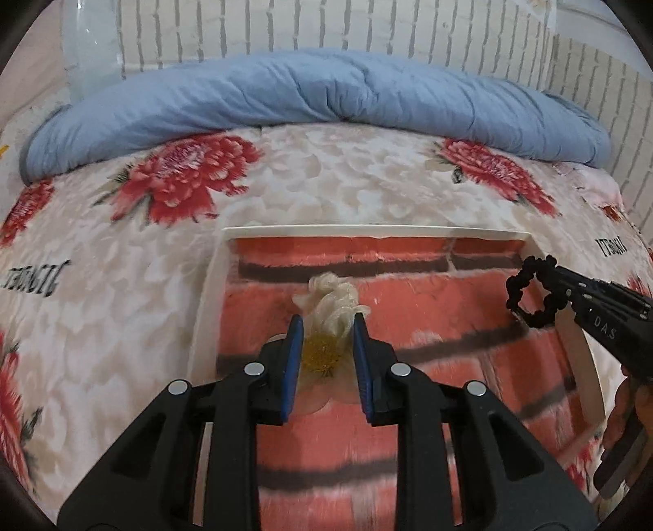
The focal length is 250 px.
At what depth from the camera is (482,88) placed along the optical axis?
448 millimetres

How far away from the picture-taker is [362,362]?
0.083 metres

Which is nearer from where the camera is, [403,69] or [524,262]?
[524,262]

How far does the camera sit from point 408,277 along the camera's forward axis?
21.1cm

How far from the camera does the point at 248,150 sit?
1.200 feet

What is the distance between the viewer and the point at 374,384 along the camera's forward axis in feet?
0.238

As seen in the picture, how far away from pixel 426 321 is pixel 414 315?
1.1 centimetres

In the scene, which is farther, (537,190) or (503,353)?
(537,190)

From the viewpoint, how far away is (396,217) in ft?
0.867

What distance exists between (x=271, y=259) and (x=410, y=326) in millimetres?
126

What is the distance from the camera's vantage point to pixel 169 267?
20.2 centimetres

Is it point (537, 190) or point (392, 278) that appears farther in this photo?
point (537, 190)

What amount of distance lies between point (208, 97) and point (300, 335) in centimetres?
46.6

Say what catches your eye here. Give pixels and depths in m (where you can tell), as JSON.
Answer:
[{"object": "white brick-pattern wall", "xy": [326, 29]}, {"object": "shallow white tray", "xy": [367, 230], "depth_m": 0.207}, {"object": "cream scrunchie", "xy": [333, 304], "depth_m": 0.130}, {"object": "rolled blue quilt", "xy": [326, 94], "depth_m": 0.396}, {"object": "black scrunchie", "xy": [530, 294], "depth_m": 0.205}, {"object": "yellow-centred flower", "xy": [322, 355]}]

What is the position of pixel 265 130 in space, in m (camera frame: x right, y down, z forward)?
(-0.113, -0.241, 0.418)

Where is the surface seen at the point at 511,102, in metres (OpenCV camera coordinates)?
(0.496, -0.422, 0.438)

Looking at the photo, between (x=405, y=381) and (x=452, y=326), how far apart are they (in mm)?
137

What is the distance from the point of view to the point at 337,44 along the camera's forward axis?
60.9 centimetres
